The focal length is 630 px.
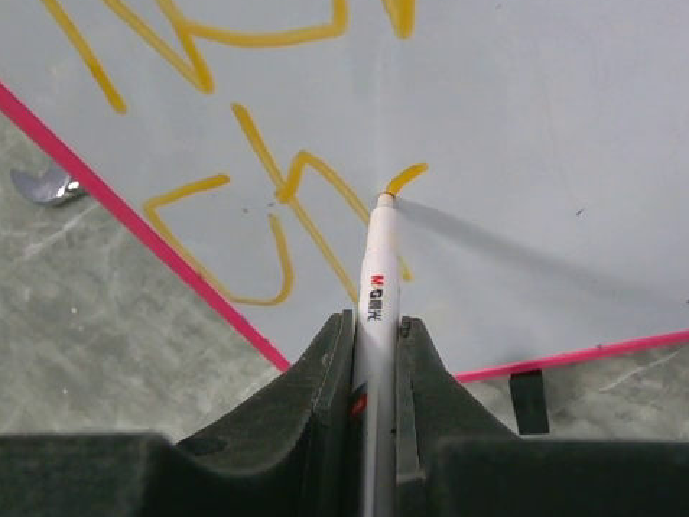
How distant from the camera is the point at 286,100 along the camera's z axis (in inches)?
6.12

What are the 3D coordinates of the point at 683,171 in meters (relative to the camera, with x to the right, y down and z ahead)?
(0.093, -0.024, 0.164)

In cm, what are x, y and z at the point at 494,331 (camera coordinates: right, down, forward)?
(5.7, 2.8, 23.3)

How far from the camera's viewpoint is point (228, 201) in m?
0.19

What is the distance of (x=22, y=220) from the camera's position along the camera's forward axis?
0.38 metres

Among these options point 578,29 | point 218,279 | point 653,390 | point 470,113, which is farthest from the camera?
point 653,390

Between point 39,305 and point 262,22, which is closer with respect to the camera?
point 262,22

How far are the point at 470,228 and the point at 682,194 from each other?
6.2 centimetres

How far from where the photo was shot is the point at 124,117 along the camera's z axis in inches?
6.44

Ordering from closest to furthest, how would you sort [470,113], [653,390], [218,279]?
1. [470,113]
2. [218,279]
3. [653,390]

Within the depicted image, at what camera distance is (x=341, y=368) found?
104 mm

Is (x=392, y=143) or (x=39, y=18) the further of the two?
(x=392, y=143)

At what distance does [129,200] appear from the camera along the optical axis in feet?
0.62

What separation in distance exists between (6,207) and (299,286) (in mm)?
248

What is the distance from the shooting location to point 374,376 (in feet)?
0.34

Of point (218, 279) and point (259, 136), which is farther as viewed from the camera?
point (218, 279)

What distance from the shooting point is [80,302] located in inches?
14.13

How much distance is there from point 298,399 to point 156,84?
0.317 feet

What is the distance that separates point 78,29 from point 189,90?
0.03 metres

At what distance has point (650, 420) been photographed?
0.830 feet

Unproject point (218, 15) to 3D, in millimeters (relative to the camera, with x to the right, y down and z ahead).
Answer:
(-27, -53, 138)

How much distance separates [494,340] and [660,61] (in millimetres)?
127

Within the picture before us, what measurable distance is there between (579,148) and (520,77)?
0.096ft
